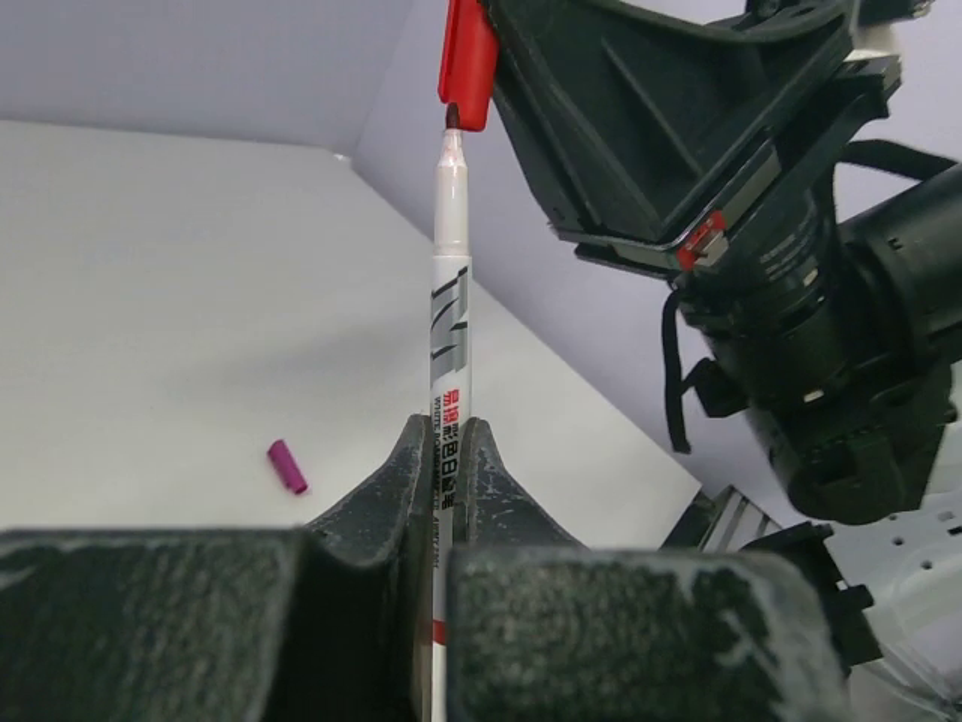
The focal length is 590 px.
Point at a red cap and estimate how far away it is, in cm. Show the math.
Pixel: (468, 60)
Edges: (440, 62), (494, 68)
Span in the image = sqrt((494 - 440)^2 + (68 - 62)^2) = 54 px
True span: about 1.4 cm
Distance = focal length * true span / span in the image = 590 * 1.4 / 54 = 15.3 cm
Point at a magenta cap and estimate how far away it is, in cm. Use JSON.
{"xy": [286, 468], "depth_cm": 40.5}
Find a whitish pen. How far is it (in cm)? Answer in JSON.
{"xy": [450, 303], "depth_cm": 14.4}
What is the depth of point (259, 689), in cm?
3.1
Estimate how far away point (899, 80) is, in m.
0.18
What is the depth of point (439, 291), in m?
0.14
